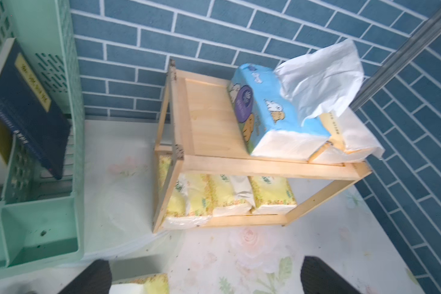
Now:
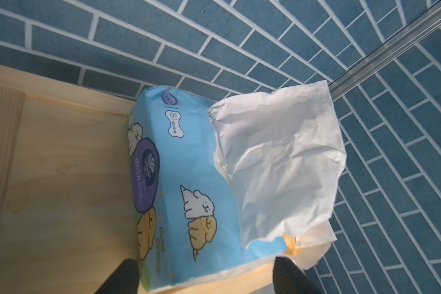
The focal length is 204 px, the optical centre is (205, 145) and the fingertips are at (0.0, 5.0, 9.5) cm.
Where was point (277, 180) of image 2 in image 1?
[317, 91]
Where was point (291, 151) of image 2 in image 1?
[324, 75]
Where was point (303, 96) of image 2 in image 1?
[335, 51]
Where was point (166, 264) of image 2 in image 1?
[262, 127]
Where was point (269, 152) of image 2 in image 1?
[312, 80]
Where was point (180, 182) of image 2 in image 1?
[264, 98]
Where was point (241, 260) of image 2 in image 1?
[300, 130]
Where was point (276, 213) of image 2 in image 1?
[317, 104]
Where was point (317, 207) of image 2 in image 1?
[338, 94]
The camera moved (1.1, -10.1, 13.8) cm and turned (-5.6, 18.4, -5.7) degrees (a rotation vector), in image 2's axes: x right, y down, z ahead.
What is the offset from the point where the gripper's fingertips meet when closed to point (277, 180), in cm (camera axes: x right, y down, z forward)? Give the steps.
In image 1: (317, 91)
Lens distortion: small, but non-square pixels can throw off triangulation
Estimated depth ~ 14.4 cm
Right of the camera ~ 5.1 cm
Down from the camera ~ 2.3 cm
From the fingertips = (right, down, depth) - fingertips = (5.1, 2.3, 14.4) - (0.0, 5.0, 9.5) = (5.1, -2.7, 4.9) cm
Would closing now pinch that exact spot? no
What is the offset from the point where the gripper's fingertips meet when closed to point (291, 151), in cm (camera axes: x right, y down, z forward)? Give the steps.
In image 1: (324, 75)
Lens distortion: small, but non-square pixels can throw off triangulation
Estimated depth ~ 15.1 cm
Right of the camera = (x - centre x) * depth / focal length = (291 - 205) * 15.1 / 204 = 6.4 cm
Down from the camera = (y - centre y) * depth / focal length = (151 - 145) * 15.1 / 204 = 0.4 cm
From the fingertips = (right, down, depth) - fingertips = (6.4, 0.4, 15.1) - (0.0, 5.0, 9.5) = (6.4, -4.6, 5.6) cm
Would closing now pinch that exact spot? no
